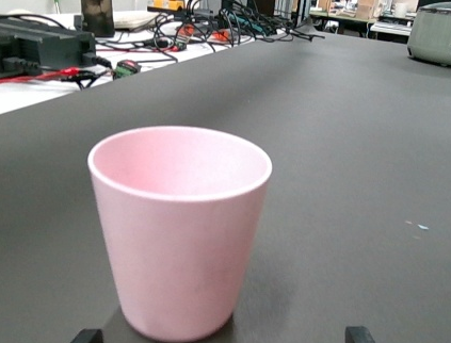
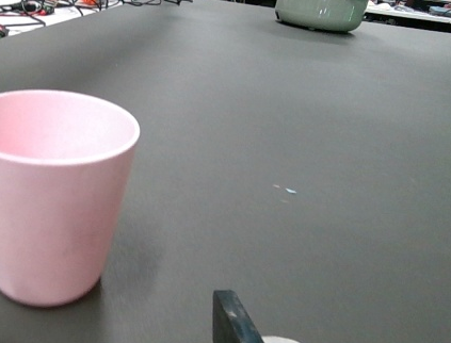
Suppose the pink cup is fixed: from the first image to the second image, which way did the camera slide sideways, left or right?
right
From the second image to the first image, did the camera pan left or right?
left
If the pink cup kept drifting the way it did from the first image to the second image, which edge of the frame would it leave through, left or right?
left
